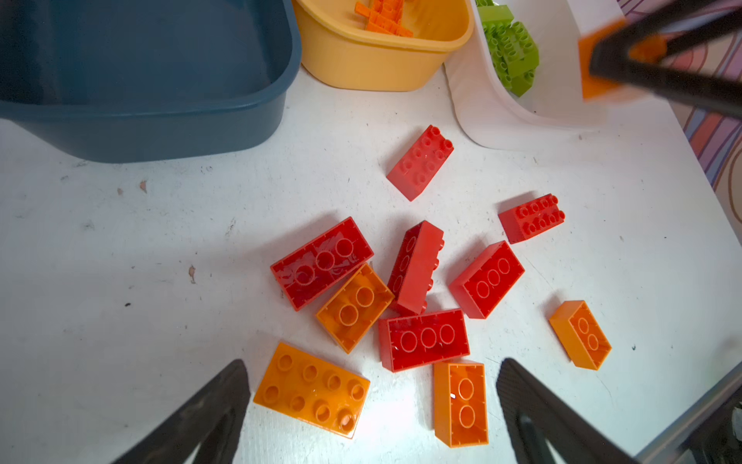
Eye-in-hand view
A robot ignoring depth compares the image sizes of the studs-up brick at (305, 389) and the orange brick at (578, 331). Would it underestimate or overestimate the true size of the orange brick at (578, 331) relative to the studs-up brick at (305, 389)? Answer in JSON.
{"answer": "underestimate"}
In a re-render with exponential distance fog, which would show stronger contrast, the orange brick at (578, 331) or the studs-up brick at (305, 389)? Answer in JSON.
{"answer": "the studs-up brick"}
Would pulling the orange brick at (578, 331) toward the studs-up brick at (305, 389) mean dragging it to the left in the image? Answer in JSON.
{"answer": "yes"}
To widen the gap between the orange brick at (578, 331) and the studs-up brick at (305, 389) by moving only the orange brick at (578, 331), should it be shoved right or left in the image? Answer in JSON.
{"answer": "right"}
